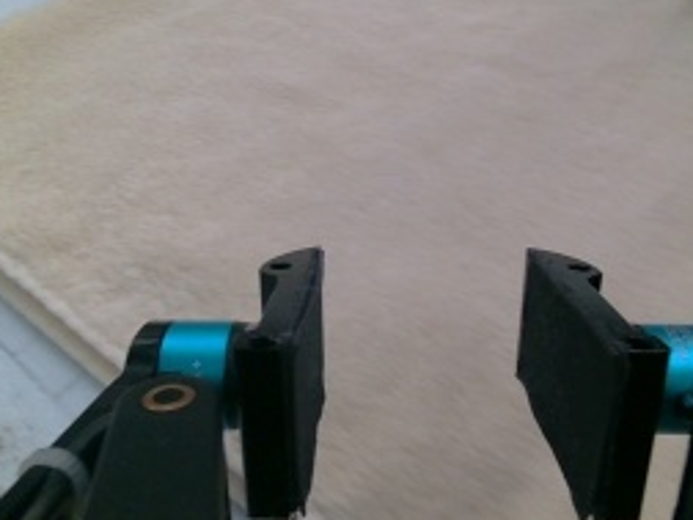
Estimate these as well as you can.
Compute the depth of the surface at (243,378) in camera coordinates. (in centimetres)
approximately 7.5 centimetres
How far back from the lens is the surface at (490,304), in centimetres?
approximately 19.4 centimetres
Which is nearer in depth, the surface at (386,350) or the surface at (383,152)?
the surface at (386,350)
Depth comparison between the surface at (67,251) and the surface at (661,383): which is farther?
the surface at (67,251)
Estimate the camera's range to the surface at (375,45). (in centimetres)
approximately 29.2 centimetres
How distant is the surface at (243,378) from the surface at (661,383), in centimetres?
approximately 5.2 centimetres
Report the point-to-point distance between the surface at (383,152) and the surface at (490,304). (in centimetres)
approximately 8.2 centimetres
